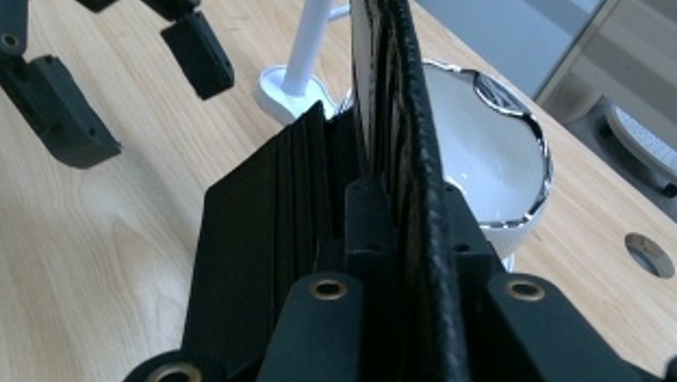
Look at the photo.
**Question:** Taking point [489, 317] as the reference, how far behind it is point [671, 1] in depth? Tell me briefly.
**Answer:** That's about 107.3 centimetres.

**Question:** does point [497, 341] sit further than 4 centimetres away from the lens
True or false?
**Answer:** True

**Question:** Can you see whether point [337, 96] or point [550, 122] is farther from the camera? Tell me briefly.
**Answer:** Point [550, 122] lies farther out.

